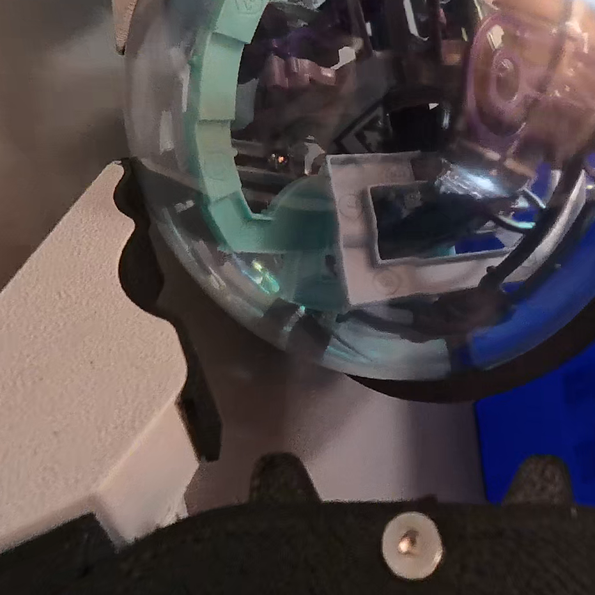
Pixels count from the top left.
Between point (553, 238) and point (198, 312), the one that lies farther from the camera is point (198, 312).
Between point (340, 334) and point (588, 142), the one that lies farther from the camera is point (340, 334).
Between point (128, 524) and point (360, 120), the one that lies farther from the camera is point (360, 120).
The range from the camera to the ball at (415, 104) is 9.1 cm.
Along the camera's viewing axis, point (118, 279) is 9.5 cm out.
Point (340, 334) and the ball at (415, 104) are 5.0 cm apart.
